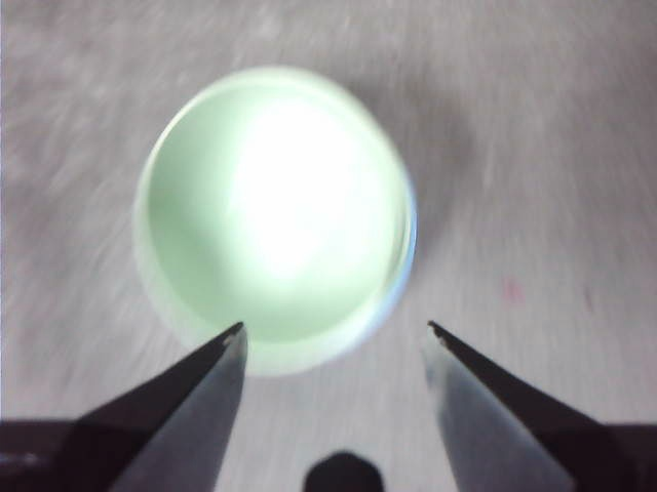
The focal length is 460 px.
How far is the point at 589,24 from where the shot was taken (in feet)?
0.85

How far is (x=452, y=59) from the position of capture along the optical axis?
11.11 inches

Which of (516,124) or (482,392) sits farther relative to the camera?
(516,124)

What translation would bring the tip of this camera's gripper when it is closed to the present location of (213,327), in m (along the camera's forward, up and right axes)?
(0.099, -0.016, -0.062)

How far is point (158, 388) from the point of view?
0.09 m

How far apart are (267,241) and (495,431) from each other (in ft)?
0.71

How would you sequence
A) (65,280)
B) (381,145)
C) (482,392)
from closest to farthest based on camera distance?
(482,392), (381,145), (65,280)

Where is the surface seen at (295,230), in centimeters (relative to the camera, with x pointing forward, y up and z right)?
(29.0, 0.9, -2.6)

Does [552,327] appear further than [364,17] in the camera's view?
No

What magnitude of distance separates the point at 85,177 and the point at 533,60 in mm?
323

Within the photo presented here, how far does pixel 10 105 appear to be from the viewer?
15.44 inches

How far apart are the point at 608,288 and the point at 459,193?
0.09m

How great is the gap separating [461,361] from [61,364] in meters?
0.34

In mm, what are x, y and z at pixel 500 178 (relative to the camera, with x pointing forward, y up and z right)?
(265, 38, 94)

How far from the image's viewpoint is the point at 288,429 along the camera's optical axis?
0.938 ft

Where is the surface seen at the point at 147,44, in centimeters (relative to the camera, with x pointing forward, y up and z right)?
(35.5, 15.3, -14.4)

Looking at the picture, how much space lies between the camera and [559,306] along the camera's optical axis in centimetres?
24.8

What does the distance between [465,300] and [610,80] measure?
0.473 feet

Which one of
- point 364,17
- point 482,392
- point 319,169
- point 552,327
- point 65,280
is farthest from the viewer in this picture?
point 65,280

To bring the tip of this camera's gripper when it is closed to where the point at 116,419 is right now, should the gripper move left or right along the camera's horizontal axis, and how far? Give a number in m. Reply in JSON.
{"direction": "left", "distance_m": 0.037}

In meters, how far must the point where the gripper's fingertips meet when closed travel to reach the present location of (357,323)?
0.08

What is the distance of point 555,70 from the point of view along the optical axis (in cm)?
26.3

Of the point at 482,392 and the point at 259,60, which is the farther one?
the point at 259,60

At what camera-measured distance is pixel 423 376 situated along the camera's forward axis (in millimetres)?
265

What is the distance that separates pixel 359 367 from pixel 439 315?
2.25 inches

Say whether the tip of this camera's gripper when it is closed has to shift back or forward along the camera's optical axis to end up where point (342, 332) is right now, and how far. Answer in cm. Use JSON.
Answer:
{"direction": "forward", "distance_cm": 8.0}

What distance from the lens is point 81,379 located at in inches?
13.19
